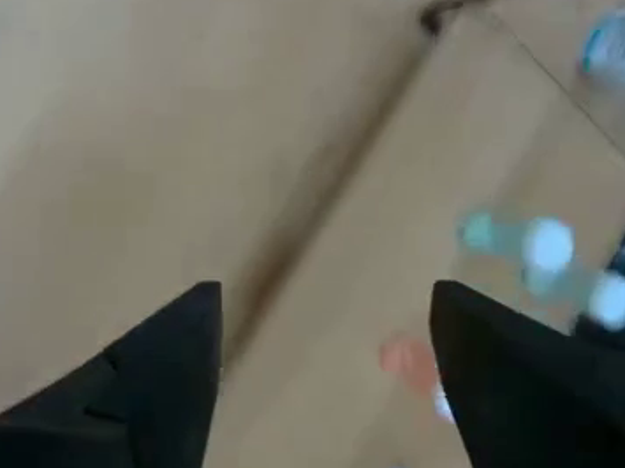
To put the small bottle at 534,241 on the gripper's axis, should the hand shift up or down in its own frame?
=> Move down.
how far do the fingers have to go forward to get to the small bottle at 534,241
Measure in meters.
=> It's 0.169 meters.
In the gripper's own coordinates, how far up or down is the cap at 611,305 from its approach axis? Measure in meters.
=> Shift 0.100 meters down.
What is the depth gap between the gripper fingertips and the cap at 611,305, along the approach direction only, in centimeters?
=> 18.0 centimeters.
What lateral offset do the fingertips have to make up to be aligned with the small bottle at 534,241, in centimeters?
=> I'd say 12.3 centimeters right.
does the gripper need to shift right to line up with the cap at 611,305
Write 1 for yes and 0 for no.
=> 1
